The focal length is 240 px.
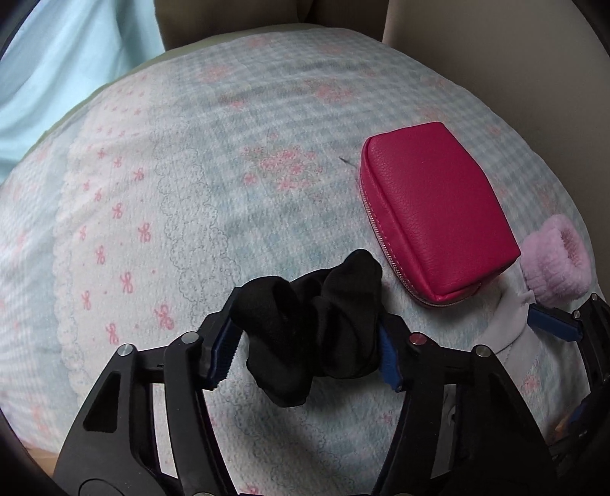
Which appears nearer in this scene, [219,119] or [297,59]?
[219,119]

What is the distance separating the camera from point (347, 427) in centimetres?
9.0

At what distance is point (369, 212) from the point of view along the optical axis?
131mm

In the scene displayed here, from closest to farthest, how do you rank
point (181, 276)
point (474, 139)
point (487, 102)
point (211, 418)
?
point (211, 418) < point (181, 276) < point (474, 139) < point (487, 102)

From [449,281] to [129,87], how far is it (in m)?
0.456

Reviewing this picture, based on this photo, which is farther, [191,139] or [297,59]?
[297,59]

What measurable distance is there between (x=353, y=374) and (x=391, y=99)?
0.800 feet

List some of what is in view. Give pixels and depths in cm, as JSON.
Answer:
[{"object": "pink pouch", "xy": [435, 214], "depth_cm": 9.9}, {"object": "black scrunchie", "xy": [311, 328], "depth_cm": 8.9}, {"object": "worktop", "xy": [198, 214], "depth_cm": 14.3}]

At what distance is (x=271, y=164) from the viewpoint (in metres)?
0.162

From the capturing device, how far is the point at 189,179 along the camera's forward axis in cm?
15.6

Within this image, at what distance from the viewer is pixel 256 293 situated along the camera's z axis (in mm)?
83

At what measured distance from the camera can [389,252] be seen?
0.116 m

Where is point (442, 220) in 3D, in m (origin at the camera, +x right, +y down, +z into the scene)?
(0.064, -0.006, 0.097)

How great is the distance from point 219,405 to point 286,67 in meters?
0.325

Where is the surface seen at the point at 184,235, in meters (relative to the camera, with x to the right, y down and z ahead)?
(-0.077, 0.001, 0.136)

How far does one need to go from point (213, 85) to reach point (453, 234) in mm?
275

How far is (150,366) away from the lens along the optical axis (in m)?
0.062

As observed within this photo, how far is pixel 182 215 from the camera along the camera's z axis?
143 mm
